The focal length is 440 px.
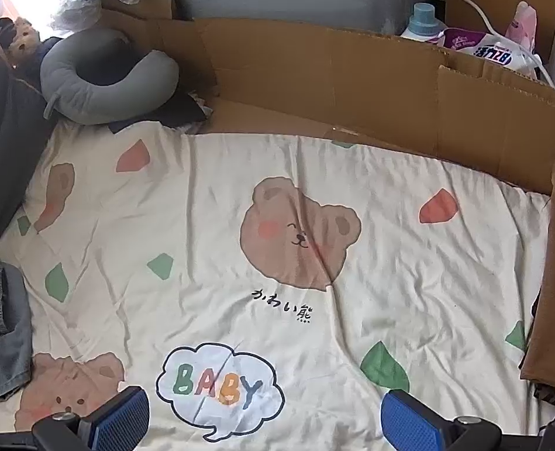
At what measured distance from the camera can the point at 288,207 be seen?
0.735 m

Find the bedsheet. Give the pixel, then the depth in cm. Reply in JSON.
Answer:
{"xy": [453, 269], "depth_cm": 61.2}

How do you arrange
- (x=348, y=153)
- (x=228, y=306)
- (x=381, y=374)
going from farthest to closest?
(x=348, y=153) → (x=228, y=306) → (x=381, y=374)

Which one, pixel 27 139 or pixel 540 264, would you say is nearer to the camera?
pixel 540 264

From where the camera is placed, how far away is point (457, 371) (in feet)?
1.690

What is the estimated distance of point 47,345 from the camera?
0.652 m

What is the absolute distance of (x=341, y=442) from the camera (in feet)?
1.593

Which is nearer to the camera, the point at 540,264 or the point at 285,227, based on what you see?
the point at 540,264

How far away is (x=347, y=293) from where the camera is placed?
0.623m

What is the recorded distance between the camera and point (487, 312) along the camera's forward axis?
561 millimetres

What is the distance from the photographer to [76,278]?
28.53 inches

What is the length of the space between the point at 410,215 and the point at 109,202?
0.550m

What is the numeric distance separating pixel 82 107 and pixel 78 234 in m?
0.263

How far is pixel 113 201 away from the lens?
2.630 ft

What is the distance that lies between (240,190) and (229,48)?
12.64 inches

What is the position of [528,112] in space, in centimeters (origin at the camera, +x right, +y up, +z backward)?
(36.6, 18.0, -55.6)

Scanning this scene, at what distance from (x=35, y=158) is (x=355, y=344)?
29.83 inches

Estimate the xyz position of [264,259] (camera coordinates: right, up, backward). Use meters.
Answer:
(-0.020, -0.053, -0.681)
